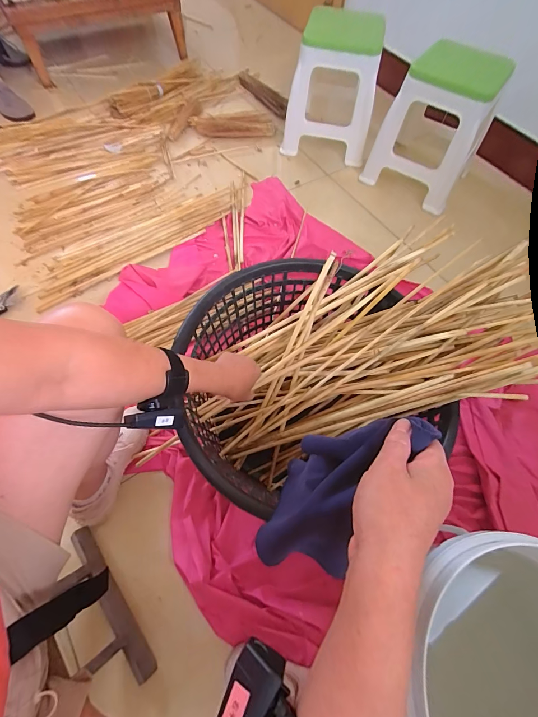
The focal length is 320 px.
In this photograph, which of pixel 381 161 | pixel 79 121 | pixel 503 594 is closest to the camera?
pixel 503 594

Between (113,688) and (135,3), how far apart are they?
2.153 meters

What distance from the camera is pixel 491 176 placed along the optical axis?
1.128m

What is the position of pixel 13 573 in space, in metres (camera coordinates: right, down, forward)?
(-0.269, 0.227, 0.341)

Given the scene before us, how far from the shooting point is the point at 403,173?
106.6 cm

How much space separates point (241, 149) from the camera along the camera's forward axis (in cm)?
120.8

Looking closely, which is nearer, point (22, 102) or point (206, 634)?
point (206, 634)

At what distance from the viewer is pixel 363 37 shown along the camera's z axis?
3.001 ft

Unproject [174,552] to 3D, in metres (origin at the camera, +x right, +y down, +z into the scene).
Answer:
(-0.177, 0.361, 0.604)

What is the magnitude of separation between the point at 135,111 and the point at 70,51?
80.4 centimetres

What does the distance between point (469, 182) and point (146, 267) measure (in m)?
1.154

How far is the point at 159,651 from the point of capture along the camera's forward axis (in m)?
0.553

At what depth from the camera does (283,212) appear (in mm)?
1030

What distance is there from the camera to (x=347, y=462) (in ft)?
0.924

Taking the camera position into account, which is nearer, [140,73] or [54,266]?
[54,266]

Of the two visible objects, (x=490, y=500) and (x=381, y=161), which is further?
(x=381, y=161)

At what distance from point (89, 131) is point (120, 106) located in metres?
0.151

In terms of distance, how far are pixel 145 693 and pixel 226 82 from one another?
1971mm

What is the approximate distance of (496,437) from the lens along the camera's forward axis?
737 millimetres

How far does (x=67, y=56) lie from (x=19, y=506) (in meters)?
2.151

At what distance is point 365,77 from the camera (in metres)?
0.986

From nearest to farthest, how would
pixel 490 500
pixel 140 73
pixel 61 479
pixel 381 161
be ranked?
pixel 61 479 < pixel 490 500 < pixel 381 161 < pixel 140 73

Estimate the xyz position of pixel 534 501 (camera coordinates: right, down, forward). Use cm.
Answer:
(53.2, 28.7, 64.8)
